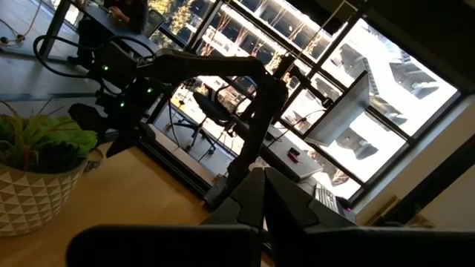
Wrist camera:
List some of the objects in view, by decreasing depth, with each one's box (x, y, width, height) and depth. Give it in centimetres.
1. black office chair: [165, 85, 67, 69]; 323.6 cm
2. black office chair: [143, 10, 23, 27]; 301.2 cm
3. black computer mouse: [335, 196, 18, 14]; 142.4 cm
4. computer monitor: [304, 71, 66, 75]; 115.2 cm
5. white desk: [232, 116, 91, 65]; 110.0 cm
6. white geometric plant pot: [0, 160, 86, 77]; 32.5 cm
7. green potted plant: [0, 100, 97, 137]; 32.2 cm

